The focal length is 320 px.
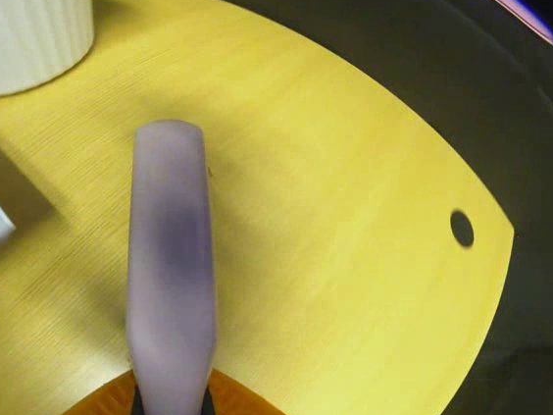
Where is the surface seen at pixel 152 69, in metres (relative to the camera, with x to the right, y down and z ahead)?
(-0.088, -0.132, 0.219)

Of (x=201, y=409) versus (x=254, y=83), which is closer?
(x=201, y=409)

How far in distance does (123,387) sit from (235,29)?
0.35m

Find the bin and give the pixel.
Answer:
[0,5]

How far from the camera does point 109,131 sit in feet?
0.61

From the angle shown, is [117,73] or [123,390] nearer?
[123,390]

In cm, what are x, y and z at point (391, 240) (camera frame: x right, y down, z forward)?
(9.6, 2.6, 24.3)

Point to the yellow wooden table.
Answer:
[321,186]

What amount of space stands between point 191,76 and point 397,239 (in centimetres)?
21.9

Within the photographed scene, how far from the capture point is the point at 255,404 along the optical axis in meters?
0.10

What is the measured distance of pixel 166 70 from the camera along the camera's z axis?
8.78 inches

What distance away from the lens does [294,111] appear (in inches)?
9.89

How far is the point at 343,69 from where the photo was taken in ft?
1.02

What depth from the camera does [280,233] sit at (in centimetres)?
20.5

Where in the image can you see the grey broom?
(171, 264)

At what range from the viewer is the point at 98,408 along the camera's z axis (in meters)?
0.08

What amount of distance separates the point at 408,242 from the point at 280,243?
12.2 cm

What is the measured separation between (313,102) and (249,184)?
118 millimetres

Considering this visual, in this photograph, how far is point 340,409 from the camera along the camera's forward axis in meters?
0.18

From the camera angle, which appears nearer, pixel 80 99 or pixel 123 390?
pixel 123 390
